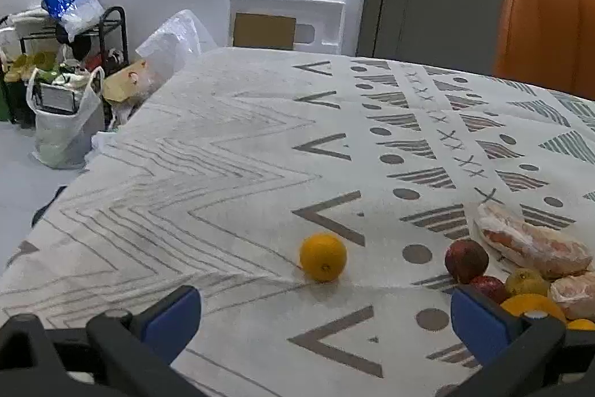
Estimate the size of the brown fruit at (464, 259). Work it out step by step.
Real size ≈ 2.4 cm
Endpoints: (447, 271), (483, 248)
Size in pixels = √((483 - 447)² + (271 - 248)²) = 43 px
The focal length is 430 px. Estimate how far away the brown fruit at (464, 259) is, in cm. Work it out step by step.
Depth = focal length · real size / size in pixels = 430 · 2.4 / 43 = 24.0 cm
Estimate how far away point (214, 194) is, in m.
0.264
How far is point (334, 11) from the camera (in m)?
1.566
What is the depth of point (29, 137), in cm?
155.0
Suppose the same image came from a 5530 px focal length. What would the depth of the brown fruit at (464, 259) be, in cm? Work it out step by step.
Depth = focal length · real size / size in pixels = 5530 · 2.4 / 43 = 308.7 cm
